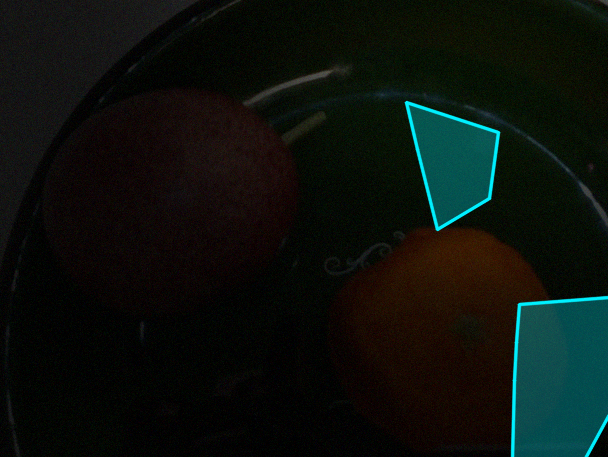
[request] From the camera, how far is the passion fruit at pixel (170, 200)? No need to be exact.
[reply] Maybe 7 in.
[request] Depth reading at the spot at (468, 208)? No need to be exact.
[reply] 9 in.
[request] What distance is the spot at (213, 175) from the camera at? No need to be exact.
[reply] It's about 7 in away.
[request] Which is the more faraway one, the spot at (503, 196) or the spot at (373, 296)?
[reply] Looks like the spot at (503, 196).
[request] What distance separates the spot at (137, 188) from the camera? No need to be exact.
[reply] About 7 in.
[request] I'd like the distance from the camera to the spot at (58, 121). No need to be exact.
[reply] Depth: 9 in.
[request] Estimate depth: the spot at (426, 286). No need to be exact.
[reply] Somewhere near 7 in.
